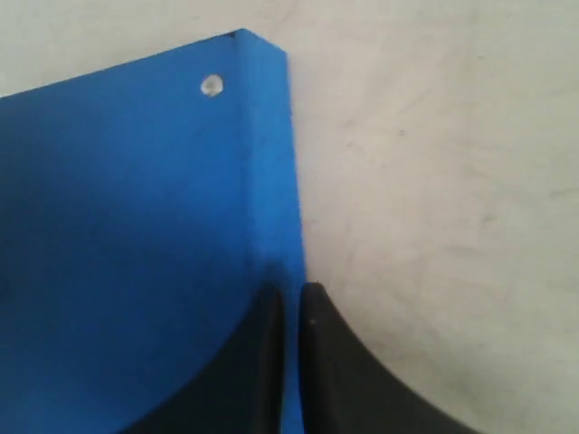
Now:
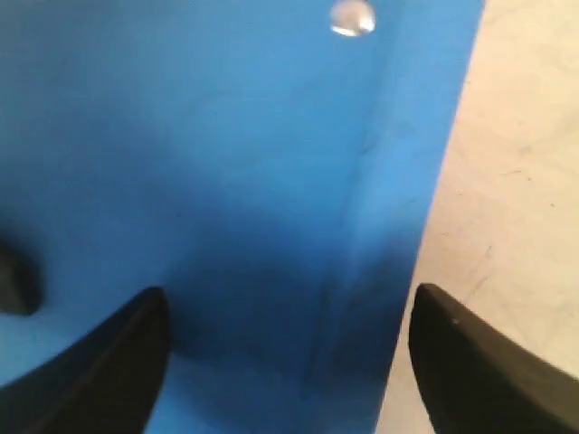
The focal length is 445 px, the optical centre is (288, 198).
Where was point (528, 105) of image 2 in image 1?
[342, 81]
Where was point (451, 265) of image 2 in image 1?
[325, 249]
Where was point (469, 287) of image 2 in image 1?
[343, 264]
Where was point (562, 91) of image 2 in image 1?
[363, 59]
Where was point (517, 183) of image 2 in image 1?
[352, 155]
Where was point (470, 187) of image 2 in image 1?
[319, 172]
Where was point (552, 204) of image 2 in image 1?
[384, 165]
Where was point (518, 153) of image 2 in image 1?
[346, 127]
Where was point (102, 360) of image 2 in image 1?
on the gripper
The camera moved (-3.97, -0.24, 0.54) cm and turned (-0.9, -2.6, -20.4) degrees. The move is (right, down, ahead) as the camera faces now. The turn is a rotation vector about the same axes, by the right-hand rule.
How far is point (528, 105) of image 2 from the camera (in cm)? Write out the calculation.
Same point in image 1: (342, 81)
Lens distortion: small
Corrected for the turn = (342, 81) rotated by (0.9, 2.6, 20.4) degrees = (402, 103)
Disparity in x = 402 - 528 = -126 px
Pixels from centre = 402 - 288 = 114 px
Depth = (focal length * move right - pixels from centre * move ahead) / disparity = (445 * (-3.97) - 114 * 0.54) / (-126) = (-1766.65 - 61.56) / (-126) = -1828.21 / (-126) = 14.5 cm
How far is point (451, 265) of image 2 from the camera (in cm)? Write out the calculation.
Same point in image 1: (325, 249)
Lens distortion: small
Corrected for the turn = (325, 249) rotated by (0.9, 2.6, 20.4) degrees = (326, 256)
Disparity in x = 326 - 451 = -125 px
Pixels from centre = 326 - 288 = 38 px
Depth = (focal length * move right - pixels from centre * move ahead) / disparity = (445 * (-3.97) - 38 * 0.54) / (-125) = (-1766.65 - 20.52) / (-125) = -1787.17 / (-125) = 14.3 cm
